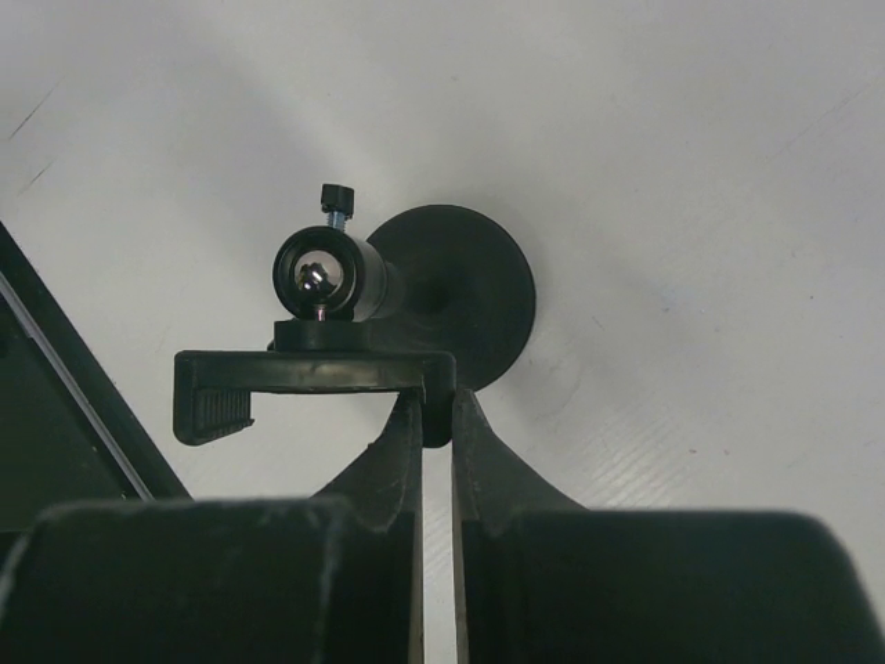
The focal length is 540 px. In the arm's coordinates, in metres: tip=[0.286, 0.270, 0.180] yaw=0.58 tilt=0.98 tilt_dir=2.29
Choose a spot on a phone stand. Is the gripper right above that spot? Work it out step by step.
Phone stand: pixel (457, 293)
Where the gripper would land: (502, 391)
Error right in the image ~ -0.023 m
Error up in the image ~ 0.056 m
Image right, in the arm's axes = (cos(yaw), sin(yaw)) = (cos(0.58), sin(0.58)) = (0.836, 0.548)
Image up, in the arm's axes = (-sin(yaw), cos(yaw)) = (-0.548, 0.836)
Move = error right * image right + error up * image up = -0.023 * (0.836, 0.548) + 0.056 * (-0.548, 0.836) = (-0.050, 0.034) m
New position = tip + move = (0.286, 0.270) + (-0.050, 0.034) = (0.236, 0.304) m
Length of the move = sqrt((-0.050)**2 + 0.034**2) = 0.060 m
Lined up (within 0.02 m)? 0.060 >= 0.02, so no
